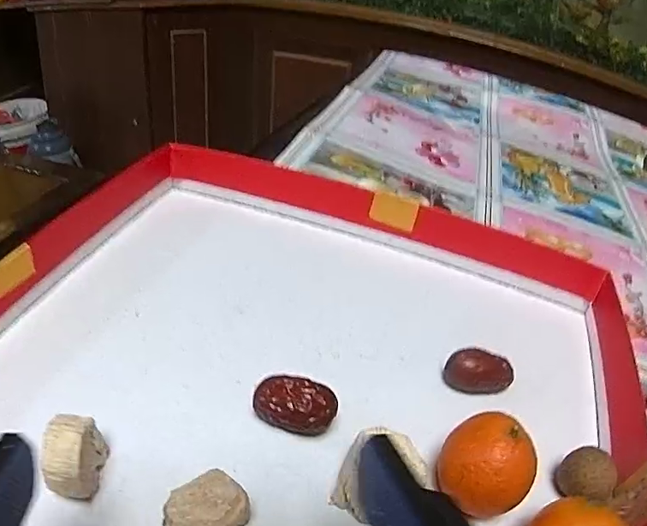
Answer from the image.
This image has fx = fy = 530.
From where this photo was taken, how far away is point (175, 210)? Answer in a sentence.
Answer: I'd say 286 millimeters.
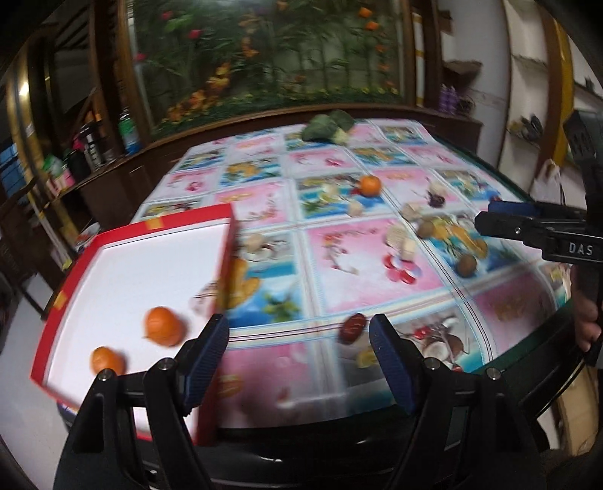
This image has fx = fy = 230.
From where this photo was taken, how far away is point (239, 410)? Answer in a sentence.
Answer: I'd say 138 millimeters.
